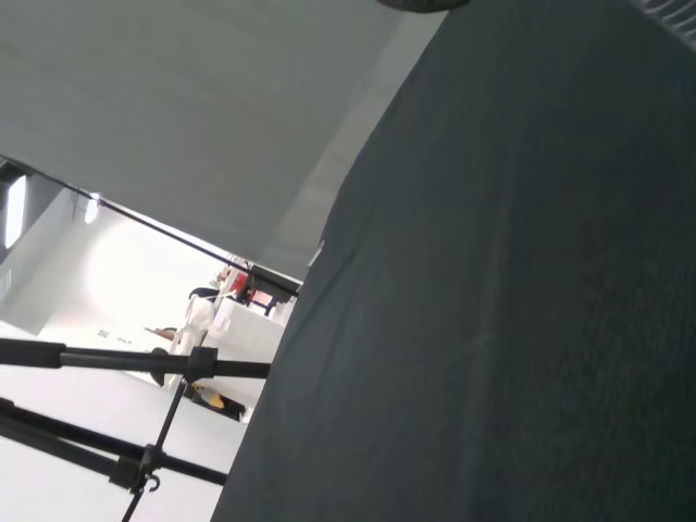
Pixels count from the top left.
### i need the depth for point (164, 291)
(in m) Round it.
~7.20 m

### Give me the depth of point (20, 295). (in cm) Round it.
~691 cm

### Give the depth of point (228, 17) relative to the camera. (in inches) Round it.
~64 in

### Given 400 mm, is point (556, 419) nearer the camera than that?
Yes

